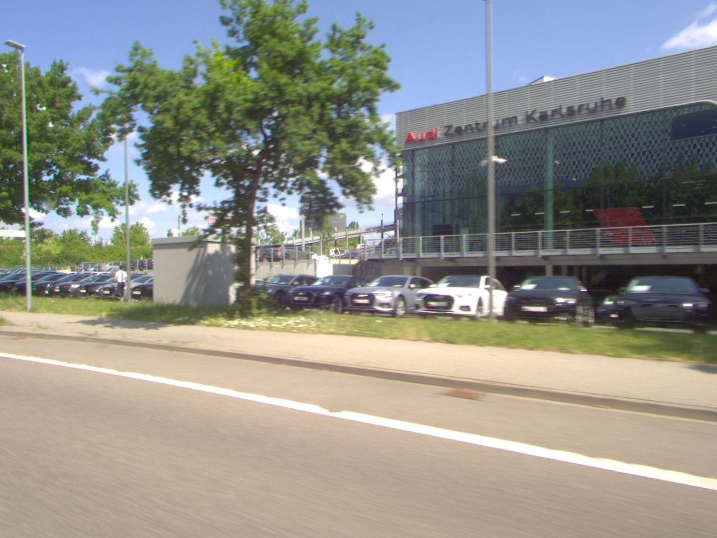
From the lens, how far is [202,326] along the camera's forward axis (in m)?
12.9

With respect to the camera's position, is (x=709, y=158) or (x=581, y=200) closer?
(x=581, y=200)

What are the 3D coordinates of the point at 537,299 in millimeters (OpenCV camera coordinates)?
(4499, 743, 12101)

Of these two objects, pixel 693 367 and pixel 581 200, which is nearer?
pixel 693 367

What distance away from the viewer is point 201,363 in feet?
27.4

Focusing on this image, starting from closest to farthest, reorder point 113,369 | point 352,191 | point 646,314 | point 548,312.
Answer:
point 113,369 → point 646,314 → point 548,312 → point 352,191

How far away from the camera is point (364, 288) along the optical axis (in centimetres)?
1544

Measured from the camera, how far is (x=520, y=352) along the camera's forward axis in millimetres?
8437

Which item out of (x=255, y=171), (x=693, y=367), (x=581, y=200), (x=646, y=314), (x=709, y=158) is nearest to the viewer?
(x=693, y=367)

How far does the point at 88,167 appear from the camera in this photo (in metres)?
27.4

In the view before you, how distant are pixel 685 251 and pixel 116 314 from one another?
79.4ft

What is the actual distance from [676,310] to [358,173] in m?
7.81

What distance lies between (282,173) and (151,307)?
22.2ft

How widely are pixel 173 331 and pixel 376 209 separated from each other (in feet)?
21.3

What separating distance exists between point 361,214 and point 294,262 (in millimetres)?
23392

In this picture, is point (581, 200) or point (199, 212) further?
point (581, 200)

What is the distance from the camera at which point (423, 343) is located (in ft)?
31.4

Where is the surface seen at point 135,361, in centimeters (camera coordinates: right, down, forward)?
(-410, 164, 853)

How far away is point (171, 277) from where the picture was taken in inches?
764

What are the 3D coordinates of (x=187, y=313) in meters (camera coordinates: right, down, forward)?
(-5.63, 1.41, 15.35)

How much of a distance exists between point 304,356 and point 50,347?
6.03 m

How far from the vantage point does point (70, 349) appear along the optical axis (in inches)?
390

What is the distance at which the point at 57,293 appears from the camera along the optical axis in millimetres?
25683
